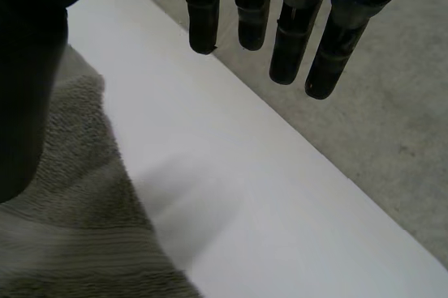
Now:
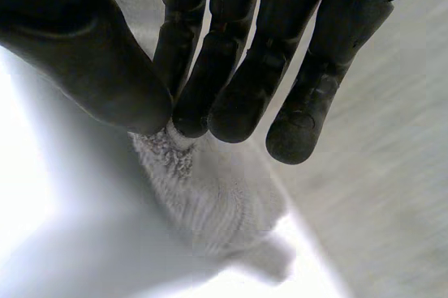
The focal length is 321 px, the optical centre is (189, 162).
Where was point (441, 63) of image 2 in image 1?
out of view
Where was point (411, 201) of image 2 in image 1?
[389, 84]
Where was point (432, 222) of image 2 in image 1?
[410, 96]
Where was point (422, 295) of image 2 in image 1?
[412, 160]
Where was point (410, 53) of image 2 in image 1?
out of view
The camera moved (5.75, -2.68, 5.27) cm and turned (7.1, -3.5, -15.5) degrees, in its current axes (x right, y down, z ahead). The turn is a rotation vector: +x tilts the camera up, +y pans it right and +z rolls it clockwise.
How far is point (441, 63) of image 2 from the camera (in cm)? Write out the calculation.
Same point in image 1: out of view, so can't triangulate
Depth by eye ≈ 45.2 cm
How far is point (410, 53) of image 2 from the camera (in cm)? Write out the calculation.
Same point in image 1: out of view, so can't triangulate
Depth by eye ≈ 47.4 cm
